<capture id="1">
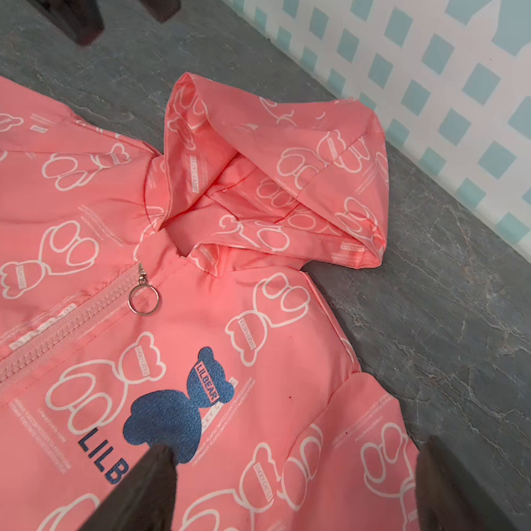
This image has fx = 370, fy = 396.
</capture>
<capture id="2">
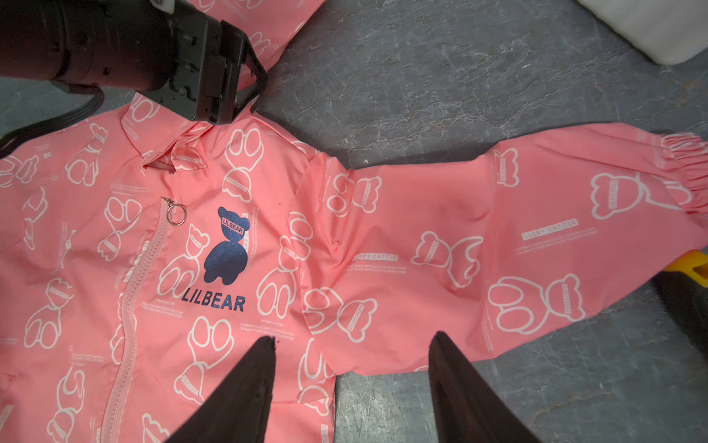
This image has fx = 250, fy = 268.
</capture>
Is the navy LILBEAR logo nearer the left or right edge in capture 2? Left
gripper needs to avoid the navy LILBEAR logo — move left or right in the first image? Right
